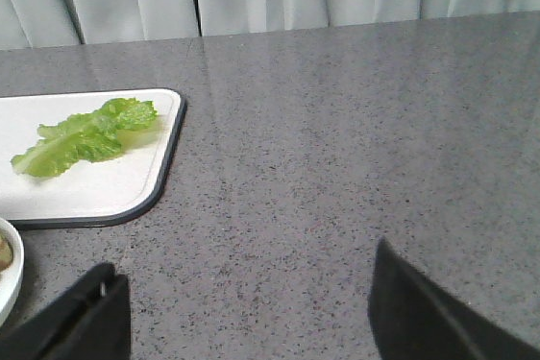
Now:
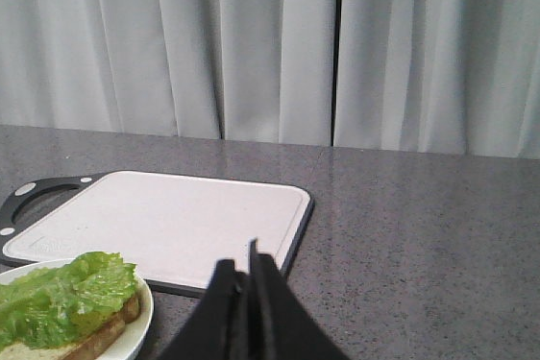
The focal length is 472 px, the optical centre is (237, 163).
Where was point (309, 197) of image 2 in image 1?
[180, 98]
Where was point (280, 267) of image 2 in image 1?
[154, 180]
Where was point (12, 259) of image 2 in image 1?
out of view
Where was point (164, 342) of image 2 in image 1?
[44, 280]
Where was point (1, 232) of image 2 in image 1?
out of view
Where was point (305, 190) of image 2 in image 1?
[175, 91]
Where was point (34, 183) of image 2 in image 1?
out of view
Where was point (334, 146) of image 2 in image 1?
[203, 36]
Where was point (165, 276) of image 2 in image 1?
[35, 212]
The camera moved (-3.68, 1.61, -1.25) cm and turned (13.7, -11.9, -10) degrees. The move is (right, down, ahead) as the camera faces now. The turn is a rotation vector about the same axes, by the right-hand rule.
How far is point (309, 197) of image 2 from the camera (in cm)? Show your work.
Same point in image 1: (180, 98)
Lens distortion: small
Without the rotation = (180, 98) rotated by (-13.7, 11.9, 10) degrees = (281, 211)
Shift in x = 281 − 309 = -28 px
Pixels from centre = 281 − 237 = 44 px
Depth = (focal length × move right − pixels from centre × move ahead) ÷ shift = (472 × (-3.68) − 44 × (-1.25)) ÷ (-28) = (-1736.96 − (-55)) ÷ (-28) = -1681.96 ÷ (-28) = 60.1 cm
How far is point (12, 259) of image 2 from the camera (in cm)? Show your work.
Same point in image 1: out of view, so can't triangulate
Estimated depth ≈ 49.0 cm
